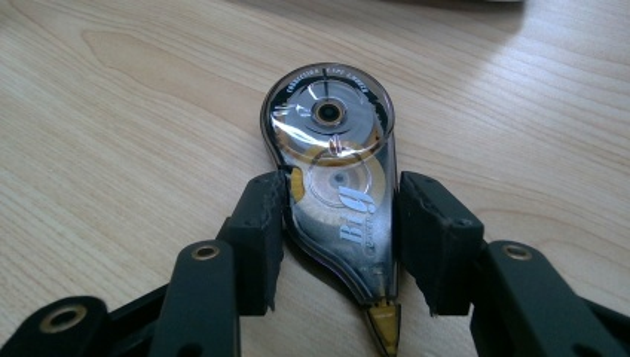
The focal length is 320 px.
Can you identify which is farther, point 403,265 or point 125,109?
point 125,109

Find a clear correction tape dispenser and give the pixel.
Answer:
(338, 185)

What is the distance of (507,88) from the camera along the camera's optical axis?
145 mm

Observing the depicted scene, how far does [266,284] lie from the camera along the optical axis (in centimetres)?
7.1

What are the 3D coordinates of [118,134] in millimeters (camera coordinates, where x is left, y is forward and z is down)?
(81, 133, -18)

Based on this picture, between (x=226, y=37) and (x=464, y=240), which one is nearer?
(x=464, y=240)

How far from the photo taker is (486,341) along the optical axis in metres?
0.064

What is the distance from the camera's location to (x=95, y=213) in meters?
0.115

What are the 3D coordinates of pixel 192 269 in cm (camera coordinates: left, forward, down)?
(2.3, 6.1, 1.7)

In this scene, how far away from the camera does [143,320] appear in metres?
0.062

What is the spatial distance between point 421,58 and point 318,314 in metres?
0.125

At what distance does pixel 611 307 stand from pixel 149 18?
0.232 meters

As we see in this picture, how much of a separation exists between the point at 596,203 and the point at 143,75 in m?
0.195

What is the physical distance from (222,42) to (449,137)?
0.387 feet

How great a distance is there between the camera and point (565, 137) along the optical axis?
5.17 inches

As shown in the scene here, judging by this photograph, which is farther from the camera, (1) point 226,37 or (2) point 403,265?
(1) point 226,37

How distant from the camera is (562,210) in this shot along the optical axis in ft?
0.377

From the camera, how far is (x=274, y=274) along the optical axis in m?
0.078
